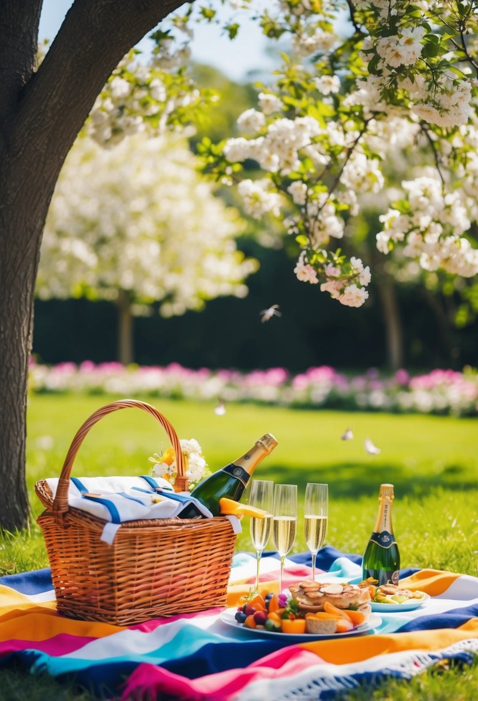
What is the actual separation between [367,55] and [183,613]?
7.90 ft

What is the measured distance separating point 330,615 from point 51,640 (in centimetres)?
93

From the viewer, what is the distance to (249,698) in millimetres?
2105

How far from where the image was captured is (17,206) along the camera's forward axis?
383cm

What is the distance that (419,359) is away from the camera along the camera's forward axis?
64.2 feet

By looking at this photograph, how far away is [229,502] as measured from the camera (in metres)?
2.87

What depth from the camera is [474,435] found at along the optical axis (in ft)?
36.4

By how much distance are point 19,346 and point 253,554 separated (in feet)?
5.32

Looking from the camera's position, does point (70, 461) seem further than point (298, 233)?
No

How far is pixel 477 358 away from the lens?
17.8 metres

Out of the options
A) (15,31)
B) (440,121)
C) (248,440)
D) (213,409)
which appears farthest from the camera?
(213,409)

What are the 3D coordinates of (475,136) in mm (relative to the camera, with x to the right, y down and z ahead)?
(1385, -1251, 4555)

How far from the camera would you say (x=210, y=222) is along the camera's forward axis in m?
16.3

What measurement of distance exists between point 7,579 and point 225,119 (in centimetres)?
2908

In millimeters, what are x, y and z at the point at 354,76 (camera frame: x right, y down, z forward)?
(670, -1592, 4516)

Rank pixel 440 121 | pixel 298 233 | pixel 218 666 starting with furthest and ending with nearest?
pixel 298 233 → pixel 440 121 → pixel 218 666

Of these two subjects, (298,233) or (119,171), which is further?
(119,171)

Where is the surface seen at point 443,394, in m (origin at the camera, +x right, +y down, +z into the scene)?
(3.65, 0.78, 13.90)

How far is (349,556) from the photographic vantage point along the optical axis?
12.6 feet

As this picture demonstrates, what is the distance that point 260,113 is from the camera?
186 inches

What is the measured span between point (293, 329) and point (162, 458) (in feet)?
56.5

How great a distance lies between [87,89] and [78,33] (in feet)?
0.80

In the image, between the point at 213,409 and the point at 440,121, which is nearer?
the point at 440,121
